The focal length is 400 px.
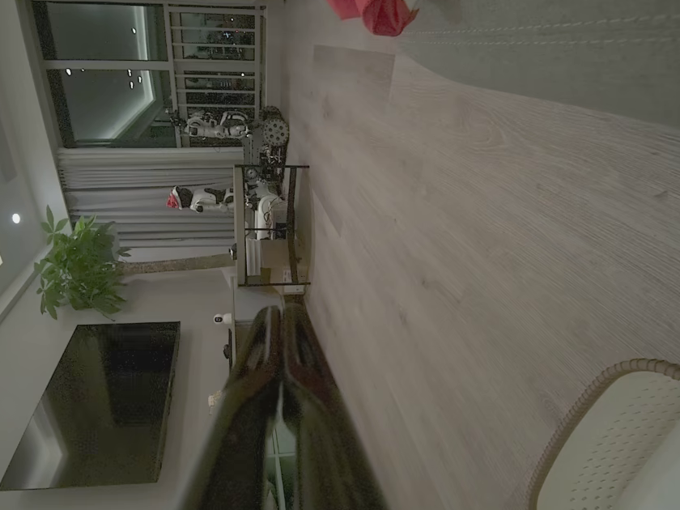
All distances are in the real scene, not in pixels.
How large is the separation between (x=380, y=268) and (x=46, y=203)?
153.91 inches

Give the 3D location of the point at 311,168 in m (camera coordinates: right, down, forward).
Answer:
(-0.178, -0.527, 2.497)

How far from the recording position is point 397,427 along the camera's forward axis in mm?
1351

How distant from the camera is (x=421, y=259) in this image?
112.6cm

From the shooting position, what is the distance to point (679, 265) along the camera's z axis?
50.9 cm

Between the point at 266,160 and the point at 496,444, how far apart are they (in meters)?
3.17

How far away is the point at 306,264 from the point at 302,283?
21.8 cm

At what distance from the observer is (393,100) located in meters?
1.26

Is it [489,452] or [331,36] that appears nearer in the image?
[489,452]

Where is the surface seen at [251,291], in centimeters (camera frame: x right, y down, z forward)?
(-59.6, 24.8, 268.9)

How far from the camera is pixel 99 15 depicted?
3.33m

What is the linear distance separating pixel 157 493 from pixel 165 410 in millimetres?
490

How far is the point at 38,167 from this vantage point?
355.5cm

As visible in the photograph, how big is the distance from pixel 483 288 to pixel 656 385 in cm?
44.8

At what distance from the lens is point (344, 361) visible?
1.96 meters

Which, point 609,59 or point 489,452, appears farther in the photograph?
point 489,452

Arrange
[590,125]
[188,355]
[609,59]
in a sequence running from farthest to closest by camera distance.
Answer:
[188,355], [590,125], [609,59]

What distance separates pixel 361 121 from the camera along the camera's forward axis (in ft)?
5.13

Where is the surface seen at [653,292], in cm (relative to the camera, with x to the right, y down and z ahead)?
(37.1, 4.5, 53.8)

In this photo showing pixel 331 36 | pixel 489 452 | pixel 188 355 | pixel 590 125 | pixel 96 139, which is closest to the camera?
pixel 590 125

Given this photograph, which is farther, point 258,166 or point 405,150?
point 258,166

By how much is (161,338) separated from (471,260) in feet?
8.33

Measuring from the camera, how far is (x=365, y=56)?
4.842 feet
